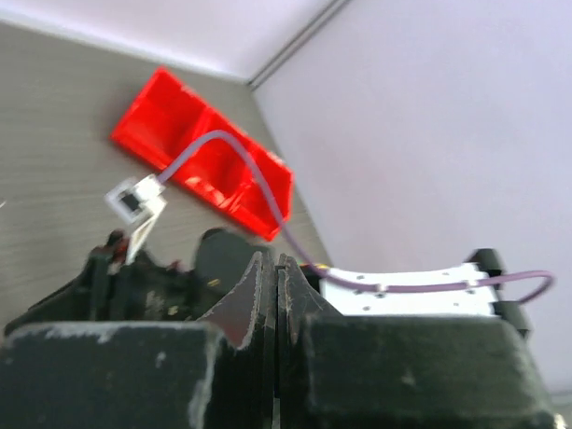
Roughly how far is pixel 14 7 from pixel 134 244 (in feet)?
1.785

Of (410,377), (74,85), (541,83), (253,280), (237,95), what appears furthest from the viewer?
(237,95)

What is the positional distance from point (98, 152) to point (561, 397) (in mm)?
976

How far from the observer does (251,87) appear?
43.10 inches

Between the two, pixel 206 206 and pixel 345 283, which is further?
pixel 206 206

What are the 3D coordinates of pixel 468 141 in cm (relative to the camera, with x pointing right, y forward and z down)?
(39.4, 78.8, -15.8)

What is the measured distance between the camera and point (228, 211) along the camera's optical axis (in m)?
0.710

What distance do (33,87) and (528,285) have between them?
0.983 meters

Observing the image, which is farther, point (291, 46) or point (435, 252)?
point (291, 46)

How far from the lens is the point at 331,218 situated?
999 millimetres

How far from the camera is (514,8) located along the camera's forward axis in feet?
2.345

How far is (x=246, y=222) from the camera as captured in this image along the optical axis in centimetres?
73.1

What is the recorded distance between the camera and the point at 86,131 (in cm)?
59.5

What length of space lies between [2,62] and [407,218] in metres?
0.833

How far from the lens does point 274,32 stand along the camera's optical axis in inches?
37.22

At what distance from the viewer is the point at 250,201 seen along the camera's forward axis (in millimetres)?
820

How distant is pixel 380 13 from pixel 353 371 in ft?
3.256

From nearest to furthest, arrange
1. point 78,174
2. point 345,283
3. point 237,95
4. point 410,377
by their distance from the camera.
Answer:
point 410,377
point 345,283
point 78,174
point 237,95

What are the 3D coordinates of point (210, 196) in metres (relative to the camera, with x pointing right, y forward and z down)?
(-0.142, 0.687, -0.034)

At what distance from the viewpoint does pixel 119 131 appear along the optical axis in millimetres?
591

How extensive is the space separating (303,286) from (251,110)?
3.159 ft

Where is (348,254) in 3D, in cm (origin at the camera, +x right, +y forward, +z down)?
(16.7, 98.2, 10.6)
